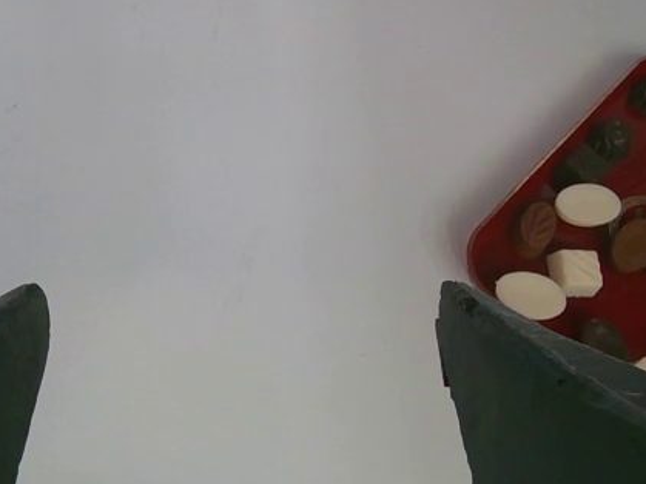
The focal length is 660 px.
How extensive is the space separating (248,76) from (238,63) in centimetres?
1.2

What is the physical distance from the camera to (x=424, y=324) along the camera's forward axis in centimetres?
40.5

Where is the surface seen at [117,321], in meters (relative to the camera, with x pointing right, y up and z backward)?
(-0.120, -0.046, -0.376)

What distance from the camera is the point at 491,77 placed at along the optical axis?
1.564ft

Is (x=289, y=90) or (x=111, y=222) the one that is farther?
(x=289, y=90)

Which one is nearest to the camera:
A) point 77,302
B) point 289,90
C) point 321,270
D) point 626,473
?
point 626,473

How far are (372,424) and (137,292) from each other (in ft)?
0.507

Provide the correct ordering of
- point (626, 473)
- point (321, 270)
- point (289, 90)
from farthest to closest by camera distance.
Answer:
point (289, 90)
point (321, 270)
point (626, 473)

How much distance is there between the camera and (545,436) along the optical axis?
10.1 cm

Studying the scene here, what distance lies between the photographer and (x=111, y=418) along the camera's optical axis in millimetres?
358

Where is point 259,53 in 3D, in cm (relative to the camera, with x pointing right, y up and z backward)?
(-4.5, 13.1, -45.4)

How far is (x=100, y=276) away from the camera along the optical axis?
383 mm

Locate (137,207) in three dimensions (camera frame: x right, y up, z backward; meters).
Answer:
(-0.116, 0.022, -0.402)

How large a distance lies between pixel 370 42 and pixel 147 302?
0.792ft

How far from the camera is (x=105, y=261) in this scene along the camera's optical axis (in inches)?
15.24

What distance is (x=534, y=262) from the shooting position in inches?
16.77

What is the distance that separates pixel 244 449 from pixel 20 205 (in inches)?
7.83

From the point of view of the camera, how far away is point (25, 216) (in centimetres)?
38.9

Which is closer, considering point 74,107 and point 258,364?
point 258,364

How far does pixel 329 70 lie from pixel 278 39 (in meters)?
0.043

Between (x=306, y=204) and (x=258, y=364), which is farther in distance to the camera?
(x=306, y=204)

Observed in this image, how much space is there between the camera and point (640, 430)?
0.078 metres

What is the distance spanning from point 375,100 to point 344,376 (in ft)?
0.616
